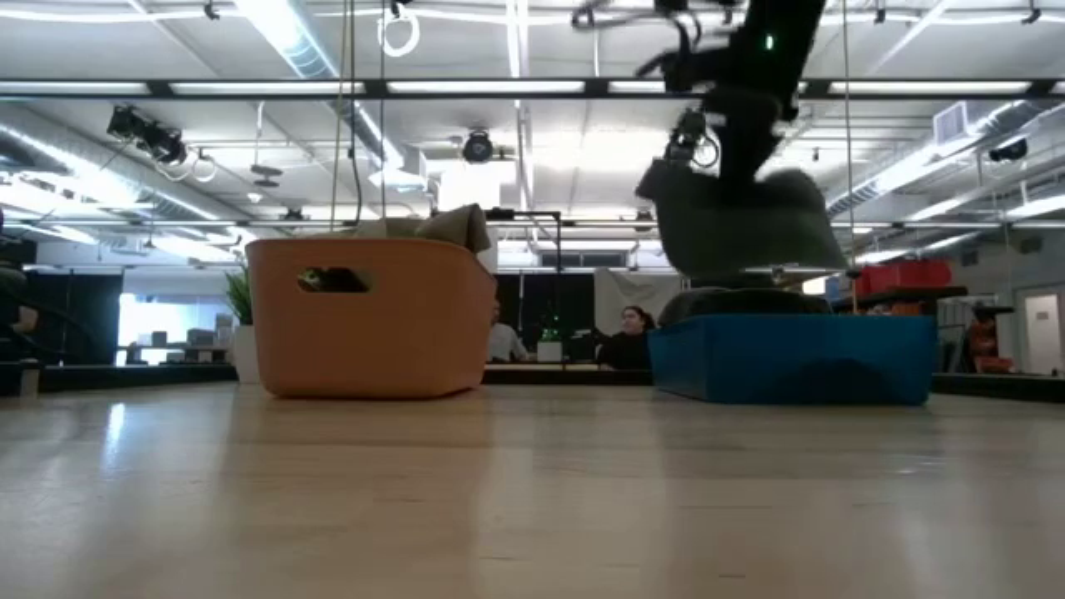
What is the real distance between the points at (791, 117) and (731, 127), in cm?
10.0
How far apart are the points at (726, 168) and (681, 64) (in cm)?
9.8
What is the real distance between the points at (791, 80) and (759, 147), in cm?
5.4
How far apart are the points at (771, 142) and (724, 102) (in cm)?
8.0
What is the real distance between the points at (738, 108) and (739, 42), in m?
0.087
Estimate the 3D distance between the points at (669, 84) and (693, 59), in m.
0.033
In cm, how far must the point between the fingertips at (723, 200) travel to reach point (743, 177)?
3.1
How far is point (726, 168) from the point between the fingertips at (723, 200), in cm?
3.2
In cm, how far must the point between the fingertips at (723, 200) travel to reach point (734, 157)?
4.3
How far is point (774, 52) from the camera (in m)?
0.425
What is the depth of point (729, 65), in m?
0.441
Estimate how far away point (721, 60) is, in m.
0.445
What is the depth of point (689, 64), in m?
0.442
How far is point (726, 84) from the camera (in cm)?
39.0
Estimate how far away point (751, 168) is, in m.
0.469
